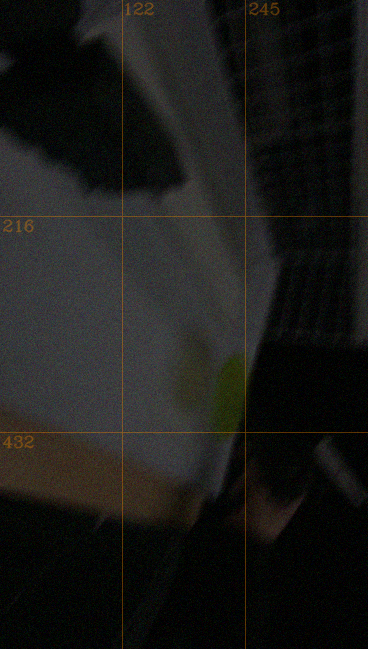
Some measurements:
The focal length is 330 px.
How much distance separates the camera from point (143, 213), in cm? 32.8 centimetres
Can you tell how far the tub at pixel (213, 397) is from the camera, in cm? 37.1 centimetres
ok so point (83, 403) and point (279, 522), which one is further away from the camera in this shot point (279, 522)
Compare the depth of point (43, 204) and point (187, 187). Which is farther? point (187, 187)
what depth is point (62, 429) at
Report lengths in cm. 26.6 centimetres
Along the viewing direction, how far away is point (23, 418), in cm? 25.4 centimetres
